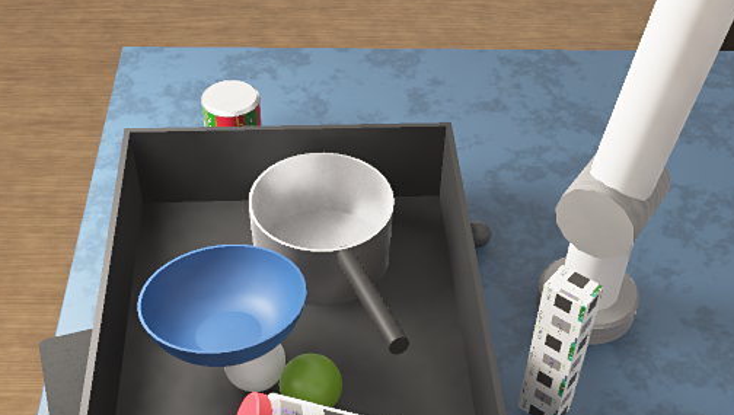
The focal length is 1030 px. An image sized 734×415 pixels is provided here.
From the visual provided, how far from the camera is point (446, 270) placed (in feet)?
4.146

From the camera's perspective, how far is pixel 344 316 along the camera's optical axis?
1205mm

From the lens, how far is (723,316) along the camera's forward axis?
1.222m

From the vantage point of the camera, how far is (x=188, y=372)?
1141 millimetres

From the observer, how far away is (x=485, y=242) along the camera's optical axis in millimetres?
1280

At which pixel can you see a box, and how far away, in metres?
(559, 344), 1.015 metres

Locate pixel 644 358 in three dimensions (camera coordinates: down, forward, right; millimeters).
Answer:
(174, 1172, 320)

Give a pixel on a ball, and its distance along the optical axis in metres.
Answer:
(312, 380), 1.059 metres

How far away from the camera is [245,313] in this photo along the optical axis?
3.676 ft

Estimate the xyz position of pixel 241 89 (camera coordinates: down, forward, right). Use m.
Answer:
(-0.152, 1.342, -0.162)

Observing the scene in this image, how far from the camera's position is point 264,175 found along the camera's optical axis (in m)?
1.243

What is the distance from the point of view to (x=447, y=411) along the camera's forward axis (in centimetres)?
111.0
